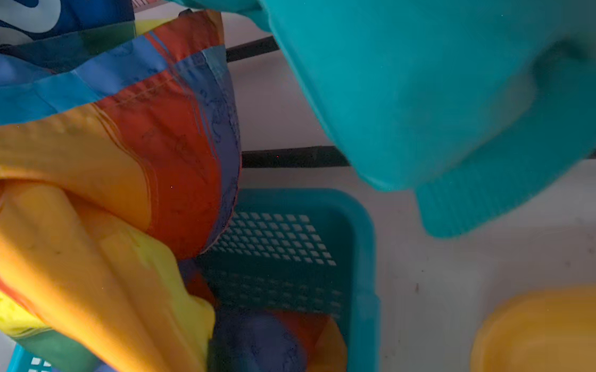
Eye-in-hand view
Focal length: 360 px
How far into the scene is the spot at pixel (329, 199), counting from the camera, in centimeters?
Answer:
The distance from the camera to the spot at pixel (329, 199) is 26.2 cm.
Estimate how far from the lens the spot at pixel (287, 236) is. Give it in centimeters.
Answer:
The spot at pixel (287, 236) appears at a camera distance of 31.3 cm.
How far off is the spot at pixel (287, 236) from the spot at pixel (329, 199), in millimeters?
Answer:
The direct distance between the spot at pixel (329, 199) and the spot at pixel (287, 236) works out to 67 mm.
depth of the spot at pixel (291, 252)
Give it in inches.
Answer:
Along the camera's viewing axis, the spot at pixel (291, 252) is 13.4 in out.
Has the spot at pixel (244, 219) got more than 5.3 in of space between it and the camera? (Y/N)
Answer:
Y
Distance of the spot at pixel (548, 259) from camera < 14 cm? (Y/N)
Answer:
N
